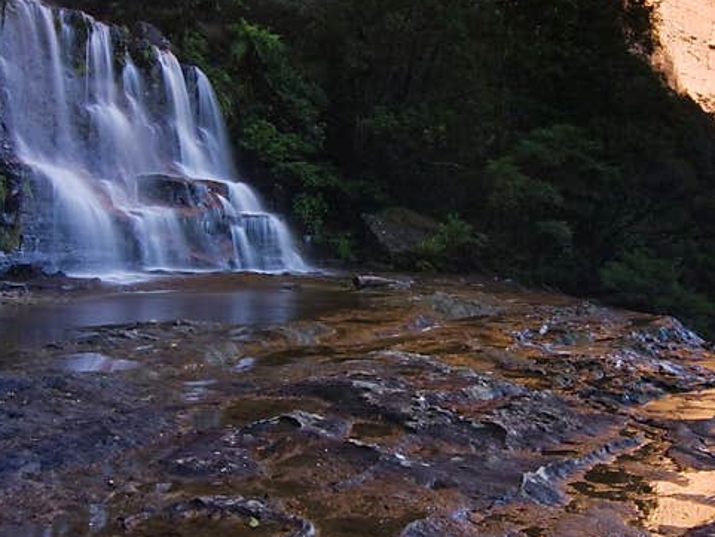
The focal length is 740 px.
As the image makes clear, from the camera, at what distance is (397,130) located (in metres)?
16.7

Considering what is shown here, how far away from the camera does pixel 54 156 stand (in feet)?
45.2

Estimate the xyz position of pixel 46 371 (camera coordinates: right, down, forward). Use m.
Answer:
(-2.09, 0.70, 5.19)

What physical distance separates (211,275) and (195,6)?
9383mm

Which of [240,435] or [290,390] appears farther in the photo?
[290,390]

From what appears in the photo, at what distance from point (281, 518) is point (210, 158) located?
14269mm

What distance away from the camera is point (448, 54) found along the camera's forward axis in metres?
17.6

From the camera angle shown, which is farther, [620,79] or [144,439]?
[620,79]

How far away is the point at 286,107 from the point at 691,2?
31.5m

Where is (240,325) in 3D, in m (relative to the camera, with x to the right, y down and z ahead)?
(-1.16, 0.57, 7.52)

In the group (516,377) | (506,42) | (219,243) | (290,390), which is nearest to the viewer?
(290,390)

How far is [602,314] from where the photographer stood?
10.3 meters

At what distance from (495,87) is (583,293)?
652 cm

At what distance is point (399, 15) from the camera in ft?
56.7

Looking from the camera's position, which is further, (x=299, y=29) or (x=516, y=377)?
(x=299, y=29)

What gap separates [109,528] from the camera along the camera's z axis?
108 inches

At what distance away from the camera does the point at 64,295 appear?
9651mm

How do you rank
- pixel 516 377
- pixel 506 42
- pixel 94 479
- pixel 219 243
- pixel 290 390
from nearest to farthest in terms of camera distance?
pixel 94 479 → pixel 290 390 → pixel 516 377 → pixel 219 243 → pixel 506 42

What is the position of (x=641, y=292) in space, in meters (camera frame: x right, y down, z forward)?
(5.30, 0.44, 13.30)

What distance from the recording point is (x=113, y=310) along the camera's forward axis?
28.1 feet

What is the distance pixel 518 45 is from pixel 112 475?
1851cm

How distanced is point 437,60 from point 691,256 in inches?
295

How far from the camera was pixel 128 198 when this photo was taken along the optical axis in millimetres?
13857
